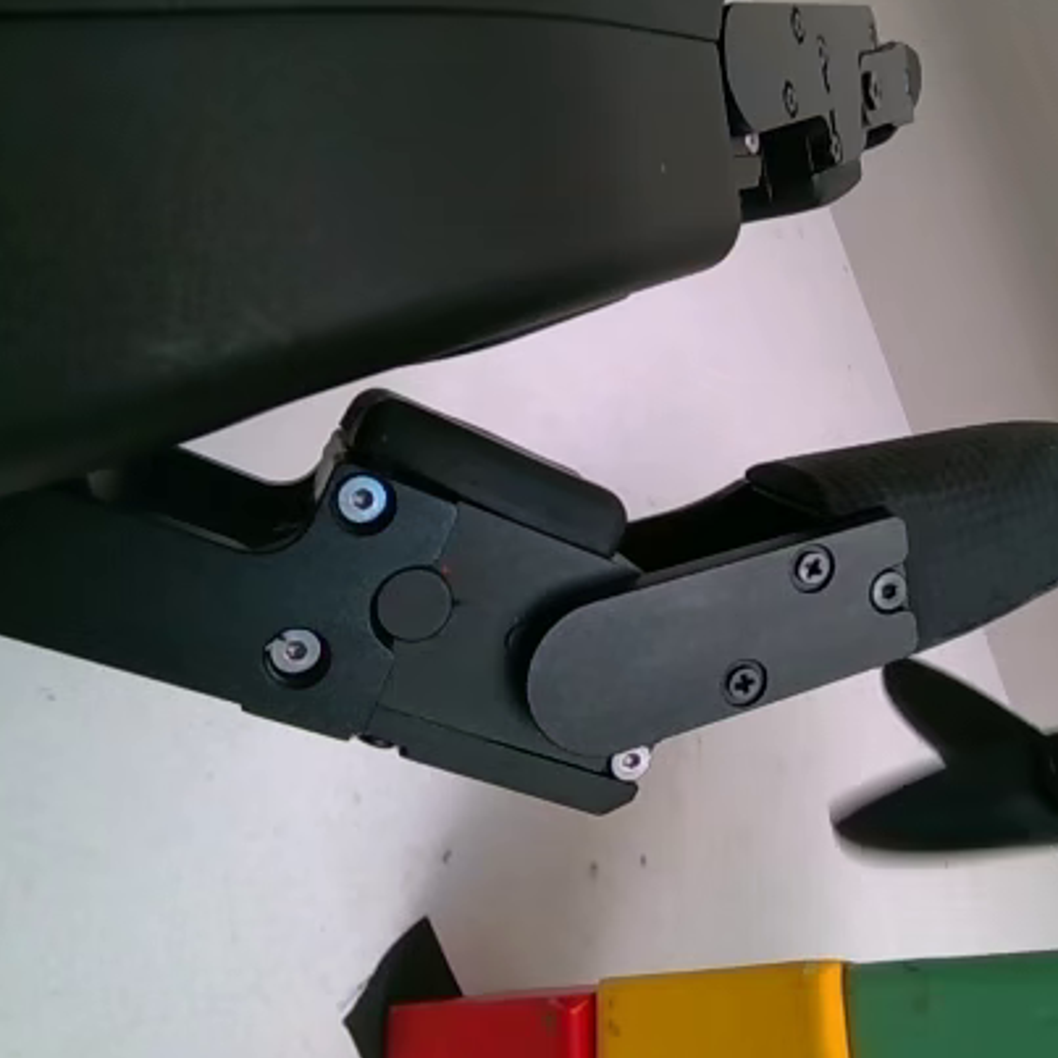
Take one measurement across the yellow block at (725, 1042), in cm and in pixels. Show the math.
Physical span ≈ 4.3 cm
Edge pixels: (600, 1046), (847, 1040)
Span in the image = √((847 - 600)² + (1046 - 1040)²) = 247 px
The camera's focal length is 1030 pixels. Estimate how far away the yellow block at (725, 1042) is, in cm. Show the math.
Depth = focal length · physical span / span in the image = 1030 · 4.3 / 247 = 17.9 cm
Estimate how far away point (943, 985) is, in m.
0.162
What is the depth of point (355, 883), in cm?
20.1
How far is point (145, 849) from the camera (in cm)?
17.0
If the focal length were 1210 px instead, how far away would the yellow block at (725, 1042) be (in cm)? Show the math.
Depth = focal length · physical span / span in the image = 1210 · 4.3 / 247 = 21.1 cm
